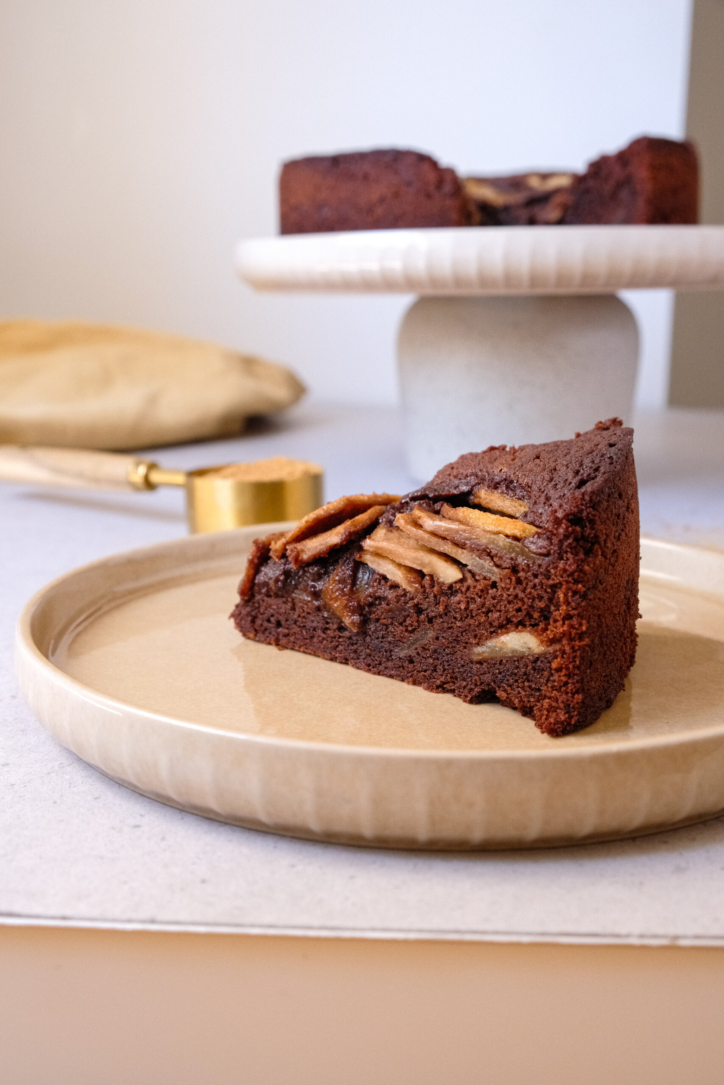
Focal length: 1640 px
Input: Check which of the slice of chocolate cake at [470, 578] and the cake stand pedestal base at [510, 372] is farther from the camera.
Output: the cake stand pedestal base
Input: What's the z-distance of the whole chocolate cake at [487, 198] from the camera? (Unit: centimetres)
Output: approximately 75.2 cm
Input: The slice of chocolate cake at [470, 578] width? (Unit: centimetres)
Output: approximately 6.8 cm
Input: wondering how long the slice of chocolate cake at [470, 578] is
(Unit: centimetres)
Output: approximately 11.3 cm
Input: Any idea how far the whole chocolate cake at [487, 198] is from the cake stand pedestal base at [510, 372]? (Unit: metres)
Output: approximately 0.103 m
